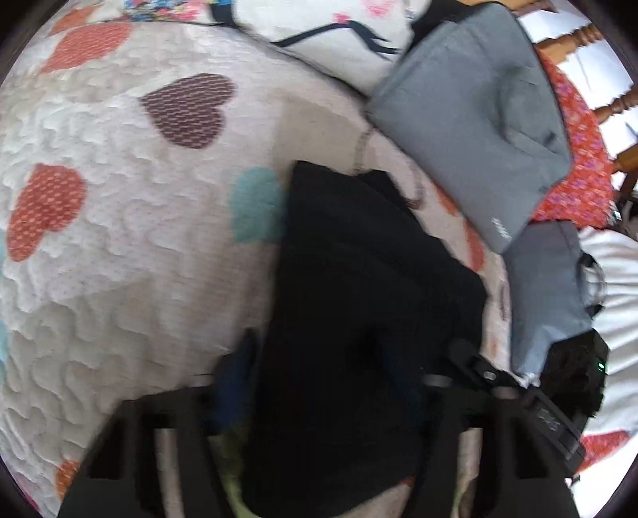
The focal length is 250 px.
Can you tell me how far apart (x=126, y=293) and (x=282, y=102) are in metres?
0.19

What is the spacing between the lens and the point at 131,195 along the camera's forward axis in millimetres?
104

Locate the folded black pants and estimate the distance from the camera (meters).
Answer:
(358, 298), 0.135 meters

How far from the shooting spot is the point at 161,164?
0.12 metres

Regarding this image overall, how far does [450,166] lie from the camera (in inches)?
10.48

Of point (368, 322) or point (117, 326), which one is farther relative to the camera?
point (368, 322)

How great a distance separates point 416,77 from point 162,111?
0.817 ft

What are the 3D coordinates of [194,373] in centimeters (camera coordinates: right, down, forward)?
(-6.2, 5.3, 10.4)

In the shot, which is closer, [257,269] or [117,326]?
[117,326]

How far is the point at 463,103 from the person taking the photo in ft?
0.67

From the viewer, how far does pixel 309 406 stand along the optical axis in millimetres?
110

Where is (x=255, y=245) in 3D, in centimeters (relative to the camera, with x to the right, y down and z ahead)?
(-3.7, -1.3, 14.3)

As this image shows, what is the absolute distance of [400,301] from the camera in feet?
0.48

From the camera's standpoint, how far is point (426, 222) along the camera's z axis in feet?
0.82

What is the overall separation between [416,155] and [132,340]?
0.32 metres

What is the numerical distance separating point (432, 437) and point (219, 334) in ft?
0.35

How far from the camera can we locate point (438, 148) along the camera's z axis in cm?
24.8

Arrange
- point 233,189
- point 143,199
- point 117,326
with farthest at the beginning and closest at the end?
point 233,189 > point 143,199 > point 117,326

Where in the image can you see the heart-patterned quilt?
(100, 238)
